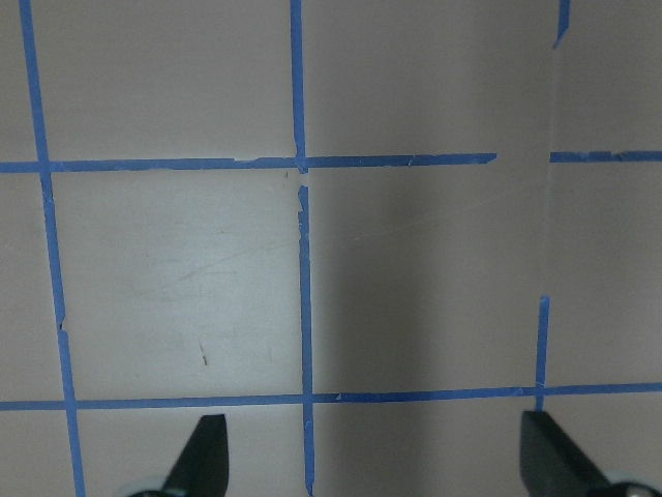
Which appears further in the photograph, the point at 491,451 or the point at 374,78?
the point at 491,451

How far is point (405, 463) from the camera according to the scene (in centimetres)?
50.8

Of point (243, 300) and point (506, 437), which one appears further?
point (506, 437)

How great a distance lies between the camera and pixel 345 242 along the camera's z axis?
18.31 inches

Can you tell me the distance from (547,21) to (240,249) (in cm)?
35.2

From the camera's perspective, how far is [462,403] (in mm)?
498

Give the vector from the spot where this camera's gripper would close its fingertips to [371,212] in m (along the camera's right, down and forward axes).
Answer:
(0.024, -0.094, 0.300)

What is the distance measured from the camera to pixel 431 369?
490 mm

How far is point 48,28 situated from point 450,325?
18.26 inches

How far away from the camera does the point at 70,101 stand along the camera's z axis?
1.426ft

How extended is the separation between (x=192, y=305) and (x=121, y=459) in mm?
184

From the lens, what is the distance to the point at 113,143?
1.451 ft

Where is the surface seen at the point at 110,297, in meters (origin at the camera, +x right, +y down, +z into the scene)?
(-0.218, 0.046, 0.468)

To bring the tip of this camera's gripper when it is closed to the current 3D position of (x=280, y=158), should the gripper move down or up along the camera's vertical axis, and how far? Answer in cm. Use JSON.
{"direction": "up", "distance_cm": 14.3}

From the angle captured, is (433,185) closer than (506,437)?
Yes

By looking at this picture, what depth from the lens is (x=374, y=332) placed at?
48.2 cm

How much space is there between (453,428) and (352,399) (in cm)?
11.2

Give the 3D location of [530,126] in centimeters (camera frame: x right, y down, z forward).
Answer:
(18.4, -11.6, 45.0)

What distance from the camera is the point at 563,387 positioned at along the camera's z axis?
0.498m

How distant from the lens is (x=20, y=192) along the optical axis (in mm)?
447

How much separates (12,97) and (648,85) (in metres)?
0.585

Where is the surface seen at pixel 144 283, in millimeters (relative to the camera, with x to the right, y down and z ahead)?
(-184, 32, 466)

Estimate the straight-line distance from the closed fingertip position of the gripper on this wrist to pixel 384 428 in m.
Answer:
0.365

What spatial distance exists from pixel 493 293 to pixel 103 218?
38.5cm

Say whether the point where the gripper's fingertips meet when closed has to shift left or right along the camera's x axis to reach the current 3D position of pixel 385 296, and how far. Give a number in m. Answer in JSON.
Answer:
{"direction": "right", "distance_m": 0.039}
